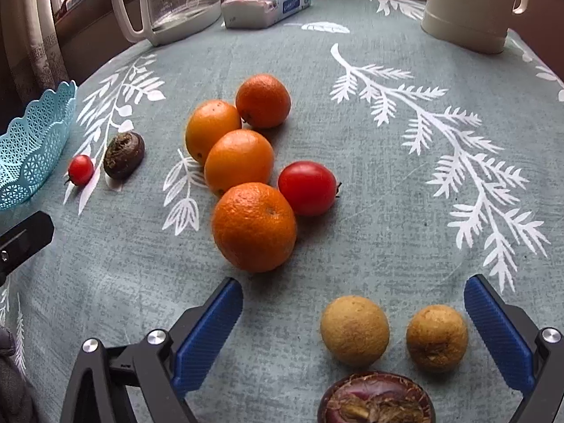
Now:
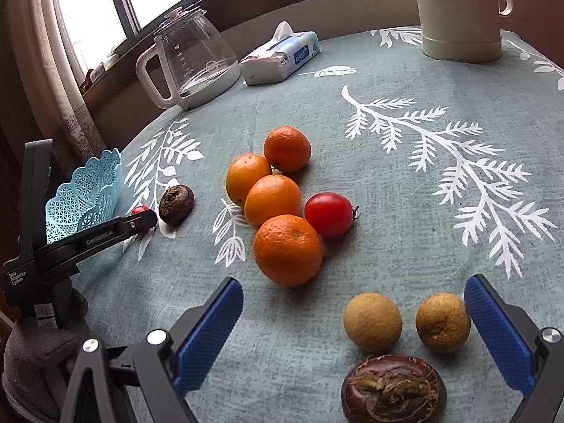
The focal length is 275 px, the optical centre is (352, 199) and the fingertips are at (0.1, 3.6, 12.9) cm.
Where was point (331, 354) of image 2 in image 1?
[300, 361]
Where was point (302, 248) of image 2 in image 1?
[275, 230]
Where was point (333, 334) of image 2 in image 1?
[303, 336]
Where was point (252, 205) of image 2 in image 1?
[215, 164]
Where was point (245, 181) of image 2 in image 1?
[210, 132]
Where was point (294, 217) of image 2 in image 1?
[267, 187]
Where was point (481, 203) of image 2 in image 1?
[478, 202]
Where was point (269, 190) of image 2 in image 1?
[239, 149]
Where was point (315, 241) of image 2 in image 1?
[291, 222]
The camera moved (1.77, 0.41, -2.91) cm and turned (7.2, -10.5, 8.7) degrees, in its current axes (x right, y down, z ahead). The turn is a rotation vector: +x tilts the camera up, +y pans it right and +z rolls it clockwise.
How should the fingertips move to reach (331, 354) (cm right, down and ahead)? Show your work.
Same point in image 1: (300, 361)
Lens distortion: significant, but it mostly cancels in the depth
With the camera's turn undone = (300, 361) rotated by (-7.2, 10.5, -8.7) degrees = (378, 412)
Shift in y = 412 - 354 = 58 px
Pixels from centre = 412 - 199 = 213 px
Depth = (focal length · move down - pixels from centre · move ahead) / shift = (275 · 0.41 - 213 · (-2.91)) / 58 = (112.75 - (-619.83)) / 58 = 732.58 / 58 = 12.6 cm
Right of the camera ≈ -1.1 cm
Down from the camera ≈ 8.0 cm
Offset = (right, down, depth) - fingertips = (-1.1, 8.0, 12.6) - (0.1, 3.6, 12.9) = (-1.2, 4.4, -0.3) cm
Between the fingers? no
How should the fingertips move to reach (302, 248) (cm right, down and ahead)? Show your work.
Same point in image 1: (275, 230)
Lens distortion: small
With the camera's turn undone = (275, 230) rotated by (-7.2, 10.5, -8.7) degrees = (334, 272)
Shift in x = 334 - 302 = 32 px
Pixels from centre = 334 - 352 = -18 px
Depth = (focal length · move right - pixels from centre · move ahead) / shift = (275 · 1.77 - (-18) · (-2.91)) / 32 = (486.75 - 52.38) / 32 = 434.37 / 32 = 13.6 cm
Right of the camera = (x - centre x) · depth / focal length = (302 - 352) · 13.6 / 275 = -2.5 cm
Down from the camera = (y - centre y) · depth / focal length = (248 - 199) · 13.6 / 275 = 2.4 cm
Offset = (right, down, depth) - fingertips = (-2.5, 2.4, 13.6) - (0.1, 3.6, 12.9) = (-2.6, -1.2, 0.7) cm
Between the fingers? maybe
